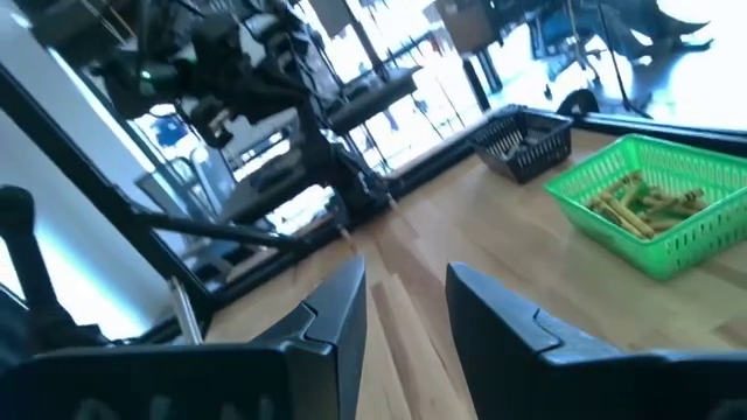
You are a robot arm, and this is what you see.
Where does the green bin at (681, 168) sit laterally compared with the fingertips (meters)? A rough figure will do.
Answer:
Right 0.27 meters.
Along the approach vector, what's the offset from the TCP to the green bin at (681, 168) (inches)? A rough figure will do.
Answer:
10 inches.
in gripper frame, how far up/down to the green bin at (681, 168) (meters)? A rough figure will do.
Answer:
Down 0.03 meters.
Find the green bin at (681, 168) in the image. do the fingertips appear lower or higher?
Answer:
Lower.
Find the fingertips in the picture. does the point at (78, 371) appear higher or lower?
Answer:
Lower.
